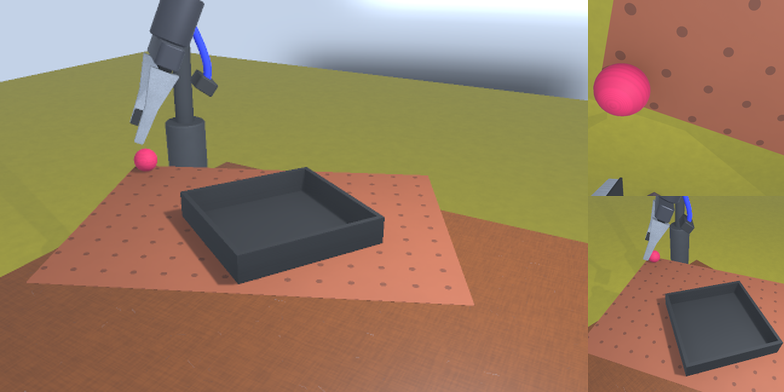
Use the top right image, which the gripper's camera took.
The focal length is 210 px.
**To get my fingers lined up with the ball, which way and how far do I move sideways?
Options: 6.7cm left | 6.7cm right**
6.7cm left

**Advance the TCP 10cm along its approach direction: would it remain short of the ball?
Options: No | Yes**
No

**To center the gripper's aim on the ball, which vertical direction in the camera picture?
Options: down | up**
up

